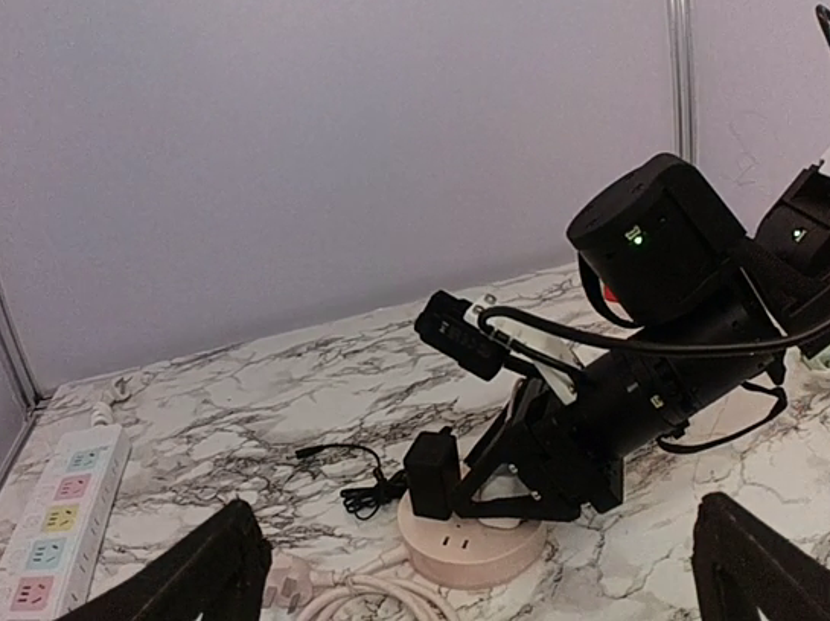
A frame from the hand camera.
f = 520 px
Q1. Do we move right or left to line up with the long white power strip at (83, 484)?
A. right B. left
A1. B

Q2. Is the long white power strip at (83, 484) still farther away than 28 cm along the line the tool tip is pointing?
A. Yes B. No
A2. B

